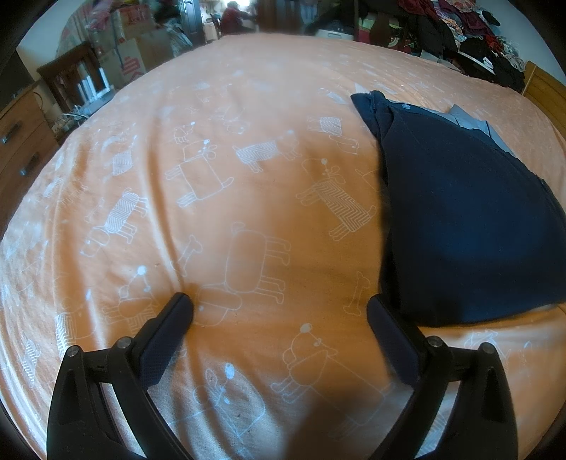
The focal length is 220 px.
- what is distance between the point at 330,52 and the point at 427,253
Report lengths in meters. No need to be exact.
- It's about 0.60 meters.
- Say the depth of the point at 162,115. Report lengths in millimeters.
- It's roughly 192 millimeters from the lens.
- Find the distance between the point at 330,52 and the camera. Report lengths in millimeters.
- Looks like 423 millimeters.
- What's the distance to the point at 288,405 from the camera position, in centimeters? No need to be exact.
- Its depth is about 7 centimeters.
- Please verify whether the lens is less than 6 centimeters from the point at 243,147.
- No.
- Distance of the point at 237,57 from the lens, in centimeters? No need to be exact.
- Somewhere near 34 centimeters.
